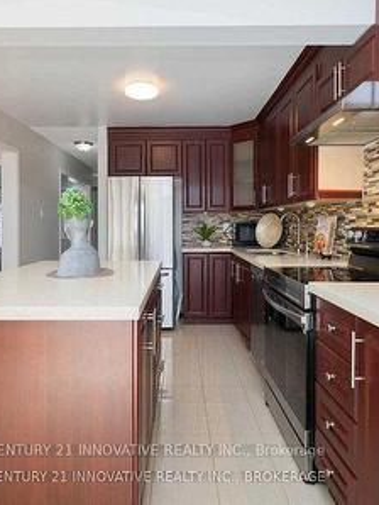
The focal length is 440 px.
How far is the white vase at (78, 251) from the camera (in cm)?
207.8
